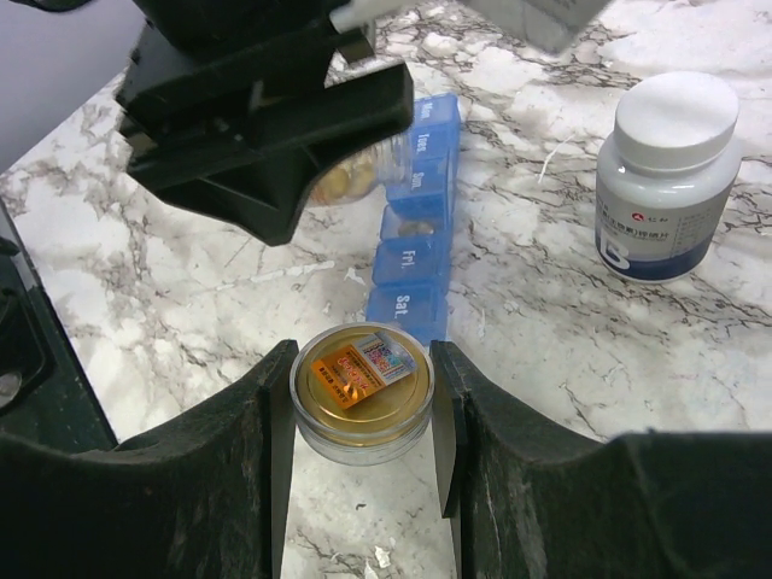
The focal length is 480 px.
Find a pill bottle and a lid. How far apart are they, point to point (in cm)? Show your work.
Pill bottle: pixel (671, 156), depth ≈ 16.4 cm
Lid: pixel (677, 117), depth ≈ 16.6 cm
Offset in the image plane ≈ 1.4 cm
Depth offset = 16.6 - 16.4 = 0.2 cm
Distance = √(offset in the image plane² + depth offset²) = √(1.4² + 0.2²) = 1.4 cm
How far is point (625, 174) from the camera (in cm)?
18.3
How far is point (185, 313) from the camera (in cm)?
32.8
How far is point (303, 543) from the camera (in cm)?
22.5
